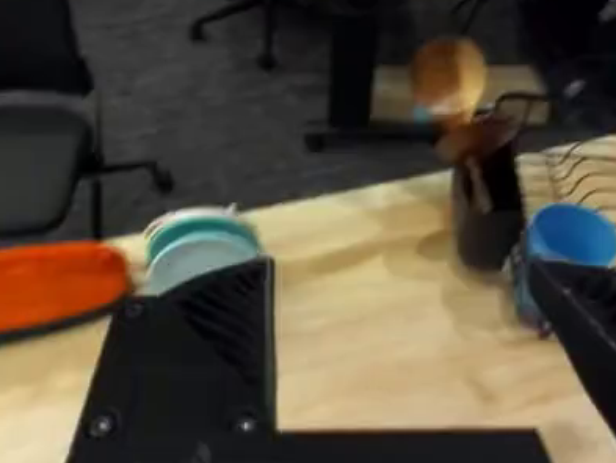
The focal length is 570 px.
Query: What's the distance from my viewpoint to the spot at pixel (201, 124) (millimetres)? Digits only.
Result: 2190
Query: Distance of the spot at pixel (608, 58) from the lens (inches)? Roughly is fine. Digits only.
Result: 82
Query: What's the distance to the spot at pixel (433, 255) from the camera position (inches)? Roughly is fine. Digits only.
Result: 26
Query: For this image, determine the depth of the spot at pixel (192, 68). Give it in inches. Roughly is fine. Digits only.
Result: 96
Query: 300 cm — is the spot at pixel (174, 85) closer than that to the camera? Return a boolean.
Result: True
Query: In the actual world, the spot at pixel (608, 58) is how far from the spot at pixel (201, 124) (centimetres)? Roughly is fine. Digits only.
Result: 150
